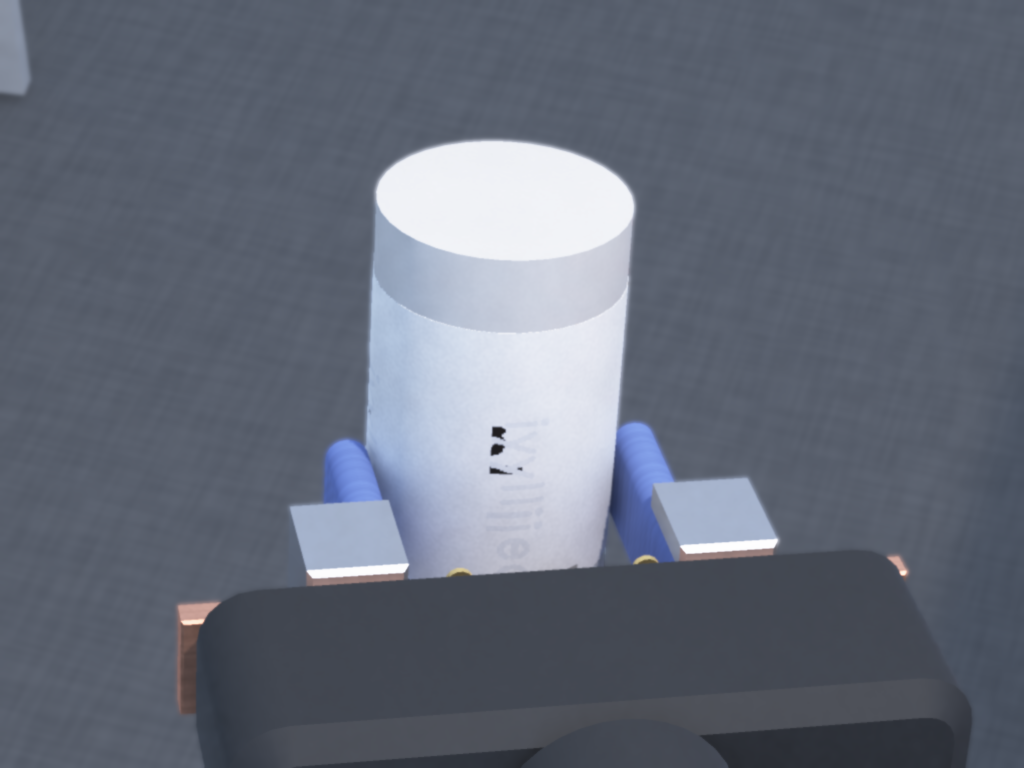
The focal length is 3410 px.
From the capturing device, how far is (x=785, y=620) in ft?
1.935

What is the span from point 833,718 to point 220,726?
0.103 metres

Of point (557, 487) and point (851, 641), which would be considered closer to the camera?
point (851, 641)

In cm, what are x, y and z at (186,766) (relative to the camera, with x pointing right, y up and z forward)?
(-16.1, -18.9, 168.6)

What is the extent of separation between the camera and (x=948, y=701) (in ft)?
1.896

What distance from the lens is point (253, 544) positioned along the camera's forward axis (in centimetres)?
178.5

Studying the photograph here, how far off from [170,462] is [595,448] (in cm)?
120.2

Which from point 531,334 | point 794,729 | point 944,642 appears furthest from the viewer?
point 944,642

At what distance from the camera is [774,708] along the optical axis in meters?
0.571

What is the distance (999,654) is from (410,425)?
3.727 feet

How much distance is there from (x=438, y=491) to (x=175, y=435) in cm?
121.5

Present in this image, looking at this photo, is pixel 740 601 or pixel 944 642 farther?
pixel 944 642

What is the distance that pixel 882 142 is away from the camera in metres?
1.996

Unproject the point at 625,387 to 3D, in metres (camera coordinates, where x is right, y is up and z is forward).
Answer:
(0.062, -0.002, 1.861)

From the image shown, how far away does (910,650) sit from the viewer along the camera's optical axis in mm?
584

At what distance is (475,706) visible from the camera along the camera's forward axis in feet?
1.848

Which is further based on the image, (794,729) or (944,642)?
(944,642)

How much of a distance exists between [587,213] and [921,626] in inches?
3.90

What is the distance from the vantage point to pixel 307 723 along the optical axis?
557 millimetres

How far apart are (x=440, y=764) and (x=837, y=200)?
1.426 m

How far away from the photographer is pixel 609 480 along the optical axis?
0.654 m

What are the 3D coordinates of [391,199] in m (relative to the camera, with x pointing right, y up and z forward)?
(-0.022, 0.034, 0.627)

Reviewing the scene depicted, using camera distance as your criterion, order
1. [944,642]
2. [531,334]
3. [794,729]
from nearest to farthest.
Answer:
[794,729]
[531,334]
[944,642]
